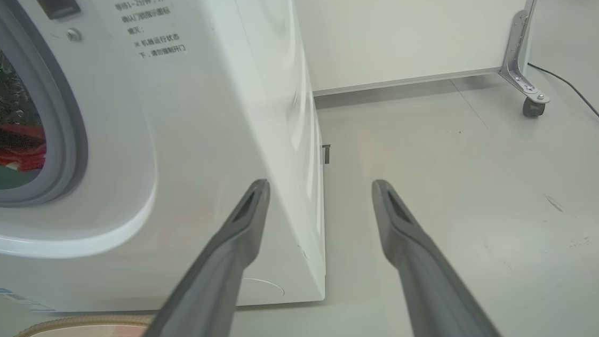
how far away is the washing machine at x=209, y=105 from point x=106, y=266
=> About 11.5 inches, straight-line.
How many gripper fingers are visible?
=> Two fingers
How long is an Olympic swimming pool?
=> An Olympic swimming pool is 50 metres long.
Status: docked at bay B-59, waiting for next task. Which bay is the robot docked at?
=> The robot is docked at bay B-59.
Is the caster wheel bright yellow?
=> No, it's black.
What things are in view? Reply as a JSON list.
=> ["washing machine", "gripper fingers", "white panel", "caster wheel", "black cable", "floor"]
